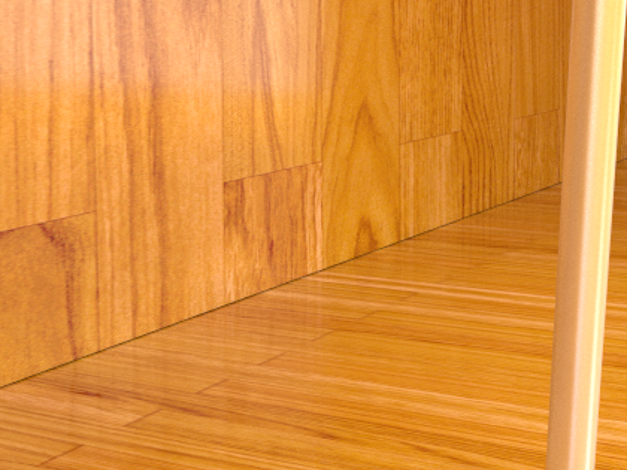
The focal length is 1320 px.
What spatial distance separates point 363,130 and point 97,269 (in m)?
0.30

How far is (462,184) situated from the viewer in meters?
1.07

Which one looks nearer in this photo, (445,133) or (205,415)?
(205,415)

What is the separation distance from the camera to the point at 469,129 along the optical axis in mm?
1078

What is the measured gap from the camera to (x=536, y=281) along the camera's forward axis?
0.84 meters

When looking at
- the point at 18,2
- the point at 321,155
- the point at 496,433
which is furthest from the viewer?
the point at 321,155

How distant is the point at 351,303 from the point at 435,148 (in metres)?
0.27

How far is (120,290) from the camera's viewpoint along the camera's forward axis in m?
0.69

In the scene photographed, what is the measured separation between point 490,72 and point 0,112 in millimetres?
595

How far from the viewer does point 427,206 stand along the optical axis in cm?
102

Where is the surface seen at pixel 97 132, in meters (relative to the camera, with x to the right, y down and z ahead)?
(-0.11, -0.05, 0.66)

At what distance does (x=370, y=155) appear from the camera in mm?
925

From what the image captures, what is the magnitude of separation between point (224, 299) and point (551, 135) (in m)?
0.57

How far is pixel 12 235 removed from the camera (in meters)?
0.61

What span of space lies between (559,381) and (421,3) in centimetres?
68

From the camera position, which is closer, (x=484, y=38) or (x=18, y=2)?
(x=18, y=2)

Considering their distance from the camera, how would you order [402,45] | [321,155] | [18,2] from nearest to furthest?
1. [18,2]
2. [321,155]
3. [402,45]

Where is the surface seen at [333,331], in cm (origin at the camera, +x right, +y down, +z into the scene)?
(1, 5, 72)

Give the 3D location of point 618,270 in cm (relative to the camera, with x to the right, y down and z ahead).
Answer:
(20, 2, 87)

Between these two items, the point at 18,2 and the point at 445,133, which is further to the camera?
the point at 445,133

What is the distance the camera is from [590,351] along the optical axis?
325 mm

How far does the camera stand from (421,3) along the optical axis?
38.6 inches

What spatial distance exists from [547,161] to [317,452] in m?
0.77
